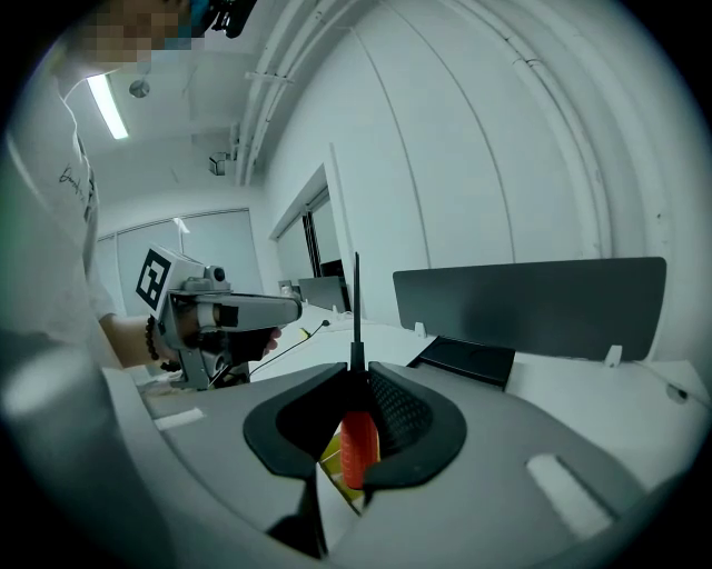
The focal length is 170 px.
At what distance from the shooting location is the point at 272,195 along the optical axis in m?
2.131

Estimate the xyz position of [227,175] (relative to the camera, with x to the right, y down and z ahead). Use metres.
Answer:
(-2.240, -1.837, 2.177)

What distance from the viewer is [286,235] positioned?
2.228 meters

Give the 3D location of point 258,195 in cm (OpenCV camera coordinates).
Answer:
(-172.7, -151.2, 250.2)

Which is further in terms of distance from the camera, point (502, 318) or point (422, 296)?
point (422, 296)

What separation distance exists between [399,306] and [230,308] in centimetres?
58.2

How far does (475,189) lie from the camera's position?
431 millimetres

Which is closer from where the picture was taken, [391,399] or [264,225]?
[391,399]

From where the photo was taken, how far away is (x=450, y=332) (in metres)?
0.496

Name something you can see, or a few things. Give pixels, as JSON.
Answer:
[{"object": "screwdriver", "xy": [357, 441]}, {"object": "shaft", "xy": [357, 311]}]

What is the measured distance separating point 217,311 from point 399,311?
1.980ft

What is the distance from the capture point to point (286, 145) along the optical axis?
1472 mm

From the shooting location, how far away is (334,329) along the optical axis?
0.821 meters

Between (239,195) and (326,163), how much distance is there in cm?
237.5

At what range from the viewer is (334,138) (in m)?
0.870

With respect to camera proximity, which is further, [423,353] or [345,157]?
[345,157]

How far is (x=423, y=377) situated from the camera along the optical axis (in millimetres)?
79

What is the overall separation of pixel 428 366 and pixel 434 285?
10.05 inches
